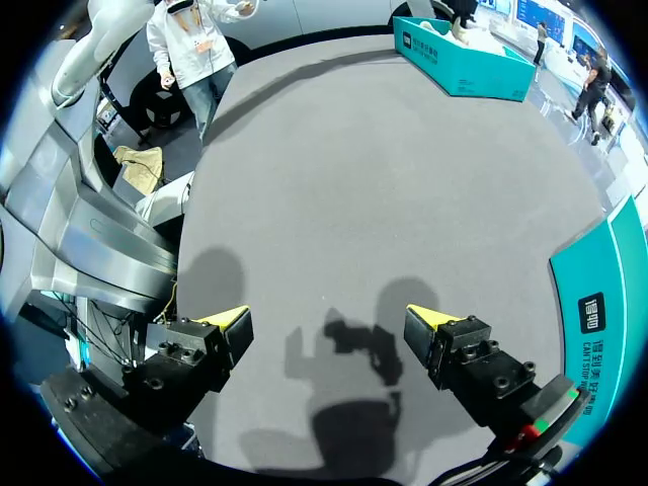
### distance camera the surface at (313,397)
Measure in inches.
Approximately 7.9 in

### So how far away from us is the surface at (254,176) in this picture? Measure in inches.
Approximately 14.0 in

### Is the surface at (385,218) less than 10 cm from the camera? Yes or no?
No

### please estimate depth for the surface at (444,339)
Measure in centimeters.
Approximately 6.9 cm

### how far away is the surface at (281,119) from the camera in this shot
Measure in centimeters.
Approximately 41.5 cm

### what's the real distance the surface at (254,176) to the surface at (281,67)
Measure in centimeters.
Approximately 52.7 cm

